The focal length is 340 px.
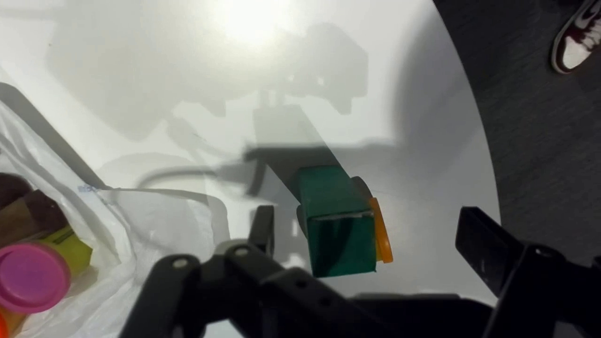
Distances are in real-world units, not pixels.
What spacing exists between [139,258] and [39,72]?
0.508 feet

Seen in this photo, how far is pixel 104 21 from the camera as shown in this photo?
0.247 m

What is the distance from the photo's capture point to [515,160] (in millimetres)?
1077

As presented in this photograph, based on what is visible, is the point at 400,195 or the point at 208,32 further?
the point at 400,195

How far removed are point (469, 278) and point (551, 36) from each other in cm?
99.9

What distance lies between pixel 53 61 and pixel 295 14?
0.179m

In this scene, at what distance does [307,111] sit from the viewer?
0.270 meters

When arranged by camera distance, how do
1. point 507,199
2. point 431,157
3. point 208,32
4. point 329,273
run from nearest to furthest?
point 329,273, point 208,32, point 431,157, point 507,199

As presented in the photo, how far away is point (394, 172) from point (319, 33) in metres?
0.125

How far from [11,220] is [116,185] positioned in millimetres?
70

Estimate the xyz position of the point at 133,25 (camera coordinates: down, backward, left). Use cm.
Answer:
(-10.5, -24.8, 12.1)

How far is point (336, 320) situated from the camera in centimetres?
7.7

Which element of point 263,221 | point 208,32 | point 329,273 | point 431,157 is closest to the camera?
point 263,221

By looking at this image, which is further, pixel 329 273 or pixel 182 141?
pixel 182 141

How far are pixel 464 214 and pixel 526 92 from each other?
3.544 ft

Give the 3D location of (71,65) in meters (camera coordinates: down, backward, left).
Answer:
(-0.077, -0.253, 0.169)

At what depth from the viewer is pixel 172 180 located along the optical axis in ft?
0.908

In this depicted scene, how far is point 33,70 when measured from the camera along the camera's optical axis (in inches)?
9.92

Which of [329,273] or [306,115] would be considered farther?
[306,115]

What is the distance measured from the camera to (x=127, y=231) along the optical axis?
0.837 feet

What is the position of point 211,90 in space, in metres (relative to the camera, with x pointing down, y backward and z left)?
(-0.061, -0.262, 0.069)

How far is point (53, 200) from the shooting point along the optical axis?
0.839 feet

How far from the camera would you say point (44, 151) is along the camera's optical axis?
238 millimetres
